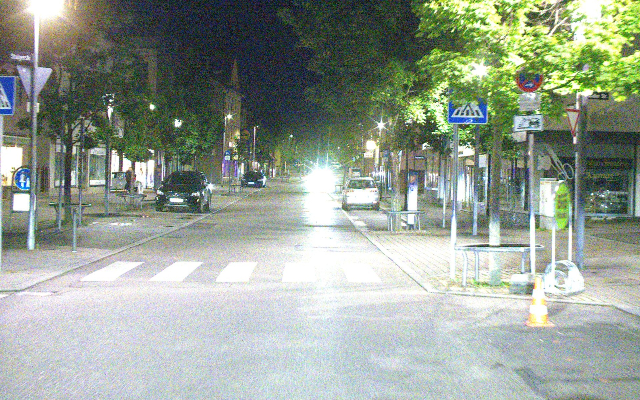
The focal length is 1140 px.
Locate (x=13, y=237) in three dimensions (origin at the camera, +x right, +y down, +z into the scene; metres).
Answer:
(-7.52, 1.02, 28.19)

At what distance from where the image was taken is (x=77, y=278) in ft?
58.3

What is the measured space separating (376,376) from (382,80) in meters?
22.9

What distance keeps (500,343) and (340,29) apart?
889 inches

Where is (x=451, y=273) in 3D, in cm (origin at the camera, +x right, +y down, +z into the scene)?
(222, 128, 1902)

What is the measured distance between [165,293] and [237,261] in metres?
5.93

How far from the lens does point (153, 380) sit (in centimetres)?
884

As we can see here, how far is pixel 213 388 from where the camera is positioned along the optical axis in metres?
8.49

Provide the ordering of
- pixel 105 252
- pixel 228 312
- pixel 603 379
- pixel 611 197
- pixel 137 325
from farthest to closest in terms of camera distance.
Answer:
pixel 611 197, pixel 105 252, pixel 228 312, pixel 137 325, pixel 603 379

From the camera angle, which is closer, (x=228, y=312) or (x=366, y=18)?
(x=228, y=312)

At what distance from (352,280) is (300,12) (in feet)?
56.4

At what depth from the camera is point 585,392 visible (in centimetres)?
840

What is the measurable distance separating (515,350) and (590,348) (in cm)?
71

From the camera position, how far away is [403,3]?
32111 millimetres

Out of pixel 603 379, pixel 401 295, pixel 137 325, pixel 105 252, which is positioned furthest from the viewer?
pixel 105 252

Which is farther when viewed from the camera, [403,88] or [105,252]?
[403,88]

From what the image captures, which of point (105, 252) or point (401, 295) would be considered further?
point (105, 252)

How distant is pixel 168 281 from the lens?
17.3 metres

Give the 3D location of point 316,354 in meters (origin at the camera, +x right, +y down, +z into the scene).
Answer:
(-0.01, 1.40, 10.16)

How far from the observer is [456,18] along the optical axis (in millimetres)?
15130

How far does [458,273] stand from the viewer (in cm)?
1906

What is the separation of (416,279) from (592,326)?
592cm

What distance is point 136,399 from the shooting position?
8115 mm
